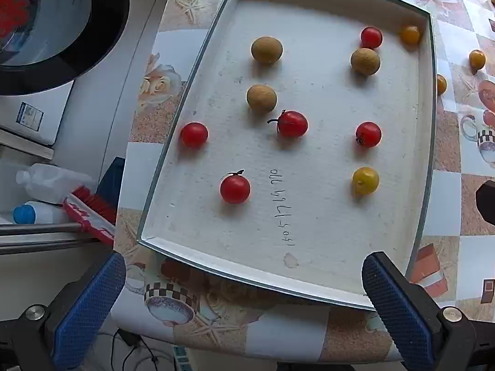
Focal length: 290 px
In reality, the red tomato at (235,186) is 0.9 inches wide.
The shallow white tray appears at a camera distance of 9.0 inches.
